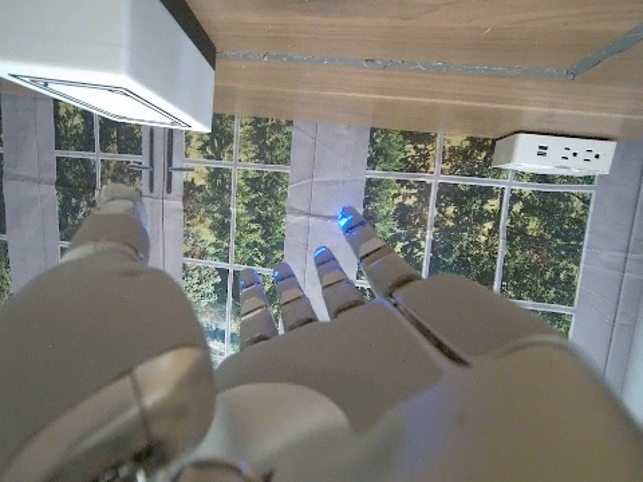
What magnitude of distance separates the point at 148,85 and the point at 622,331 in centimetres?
73.6

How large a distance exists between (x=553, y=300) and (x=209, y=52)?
0.65 meters

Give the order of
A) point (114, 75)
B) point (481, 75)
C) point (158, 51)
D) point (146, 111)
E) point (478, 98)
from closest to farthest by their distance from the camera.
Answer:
point (114, 75), point (158, 51), point (146, 111), point (481, 75), point (478, 98)

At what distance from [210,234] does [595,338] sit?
72.7 centimetres

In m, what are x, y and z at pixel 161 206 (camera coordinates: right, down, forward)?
(-0.353, -0.068, 0.628)

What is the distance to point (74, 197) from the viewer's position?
2.131ft

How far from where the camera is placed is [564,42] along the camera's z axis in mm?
250

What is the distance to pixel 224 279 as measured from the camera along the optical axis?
63.0cm

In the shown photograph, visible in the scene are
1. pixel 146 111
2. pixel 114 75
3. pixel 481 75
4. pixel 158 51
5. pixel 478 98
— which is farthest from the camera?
pixel 478 98

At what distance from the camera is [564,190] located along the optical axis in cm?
56.2

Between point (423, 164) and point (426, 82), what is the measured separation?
23.9cm

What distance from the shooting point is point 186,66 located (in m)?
0.25

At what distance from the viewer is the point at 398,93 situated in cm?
38.8

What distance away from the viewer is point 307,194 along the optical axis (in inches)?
23.43

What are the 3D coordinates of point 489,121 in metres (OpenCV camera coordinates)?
(0.239, -0.159, 0.462)

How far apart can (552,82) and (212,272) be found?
1.950ft

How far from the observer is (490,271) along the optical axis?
1.899 feet

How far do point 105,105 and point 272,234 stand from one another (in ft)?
1.25

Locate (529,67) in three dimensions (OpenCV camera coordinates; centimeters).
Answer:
(18.7, -14.5, 29.6)

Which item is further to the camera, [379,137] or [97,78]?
[379,137]

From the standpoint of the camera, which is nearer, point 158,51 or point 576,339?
point 158,51

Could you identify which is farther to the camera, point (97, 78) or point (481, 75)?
point (481, 75)

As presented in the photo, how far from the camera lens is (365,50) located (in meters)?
0.29
